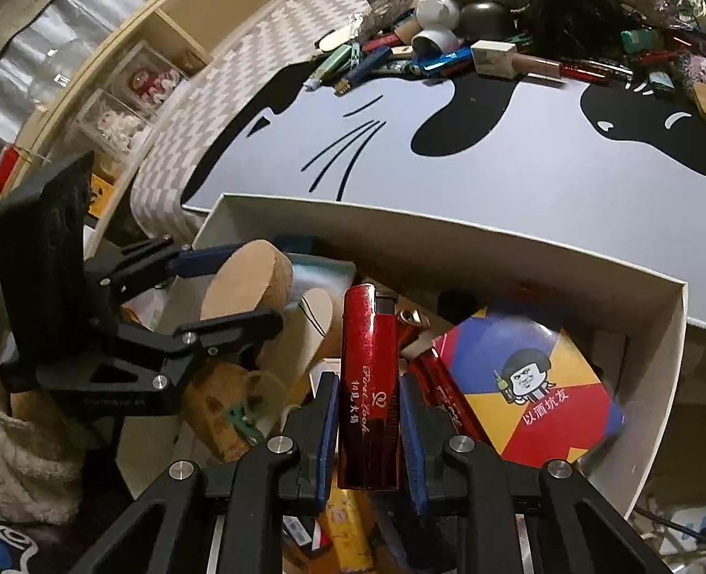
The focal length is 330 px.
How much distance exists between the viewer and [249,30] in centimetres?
70.9

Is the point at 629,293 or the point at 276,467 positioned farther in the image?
the point at 629,293

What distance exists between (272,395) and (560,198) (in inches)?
8.68

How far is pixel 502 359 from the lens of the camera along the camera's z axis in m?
0.137

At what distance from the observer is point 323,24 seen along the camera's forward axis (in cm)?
51.7

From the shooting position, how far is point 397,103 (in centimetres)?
26.9

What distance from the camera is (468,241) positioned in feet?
0.465

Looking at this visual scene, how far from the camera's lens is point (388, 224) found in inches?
6.47

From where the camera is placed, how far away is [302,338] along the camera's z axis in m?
0.200

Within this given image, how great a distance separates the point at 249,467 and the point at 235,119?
48.3 centimetres

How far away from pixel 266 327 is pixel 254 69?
595 millimetres

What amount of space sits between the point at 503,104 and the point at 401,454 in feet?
0.820

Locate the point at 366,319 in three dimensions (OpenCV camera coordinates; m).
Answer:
(0.005, 0.013, 0.126)

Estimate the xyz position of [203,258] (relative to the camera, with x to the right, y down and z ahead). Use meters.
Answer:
(-0.100, -0.019, 0.201)

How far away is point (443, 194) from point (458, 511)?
6.95 inches

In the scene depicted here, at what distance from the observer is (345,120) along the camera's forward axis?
0.291 metres

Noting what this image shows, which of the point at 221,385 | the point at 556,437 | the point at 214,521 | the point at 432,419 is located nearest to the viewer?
the point at 214,521

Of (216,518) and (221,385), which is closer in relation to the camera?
(216,518)

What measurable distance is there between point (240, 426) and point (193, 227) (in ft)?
0.938

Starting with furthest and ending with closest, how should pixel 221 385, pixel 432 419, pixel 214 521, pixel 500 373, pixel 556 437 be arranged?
1. pixel 221 385
2. pixel 500 373
3. pixel 556 437
4. pixel 432 419
5. pixel 214 521

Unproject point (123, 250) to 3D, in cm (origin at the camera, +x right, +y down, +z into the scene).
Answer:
(-16.7, -2.8, 19.4)

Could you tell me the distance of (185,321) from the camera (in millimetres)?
246
